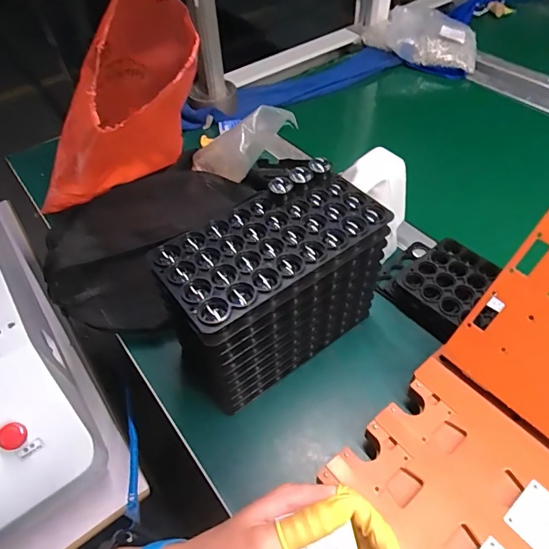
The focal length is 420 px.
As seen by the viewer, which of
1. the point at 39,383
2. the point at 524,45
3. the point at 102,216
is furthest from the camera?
the point at 524,45

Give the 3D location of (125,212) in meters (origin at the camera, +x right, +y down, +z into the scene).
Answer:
(-0.199, -0.083, 0.560)

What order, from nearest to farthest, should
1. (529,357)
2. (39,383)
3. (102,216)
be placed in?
1. (529,357)
2. (39,383)
3. (102,216)

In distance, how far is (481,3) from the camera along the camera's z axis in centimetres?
103.1

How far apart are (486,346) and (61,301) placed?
469 millimetres

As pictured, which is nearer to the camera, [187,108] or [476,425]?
[476,425]

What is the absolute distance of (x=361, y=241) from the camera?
0.36 m

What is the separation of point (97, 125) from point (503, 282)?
1.316ft

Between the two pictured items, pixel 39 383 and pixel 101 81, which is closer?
pixel 39 383

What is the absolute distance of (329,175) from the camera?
1.309ft

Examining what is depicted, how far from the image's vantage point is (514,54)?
1.04 m

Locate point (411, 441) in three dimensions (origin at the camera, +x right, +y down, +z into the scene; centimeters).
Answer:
(11.8, 14.4, 36.3)

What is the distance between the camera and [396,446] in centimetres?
36.1

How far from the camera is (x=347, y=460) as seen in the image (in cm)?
35.4

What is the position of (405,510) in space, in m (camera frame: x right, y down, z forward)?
(0.102, 0.185, 0.328)

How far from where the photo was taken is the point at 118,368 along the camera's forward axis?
2.172ft

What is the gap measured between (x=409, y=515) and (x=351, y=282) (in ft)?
0.65

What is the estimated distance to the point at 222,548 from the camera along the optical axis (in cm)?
26.1

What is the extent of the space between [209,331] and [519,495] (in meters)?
0.28

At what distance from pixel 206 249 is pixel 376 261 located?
0.17 m

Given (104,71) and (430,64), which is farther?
(430,64)

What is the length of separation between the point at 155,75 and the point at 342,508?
57.3cm

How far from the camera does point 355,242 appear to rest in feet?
1.15
